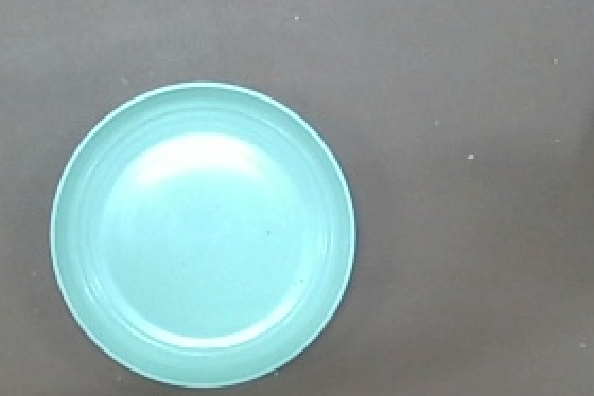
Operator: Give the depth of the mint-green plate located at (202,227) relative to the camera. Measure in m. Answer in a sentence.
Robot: The camera is separated from the mint-green plate located at (202,227) by 0.555m.
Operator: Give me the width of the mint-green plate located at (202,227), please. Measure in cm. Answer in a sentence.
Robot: The mint-green plate located at (202,227) has a width of 20.0cm.
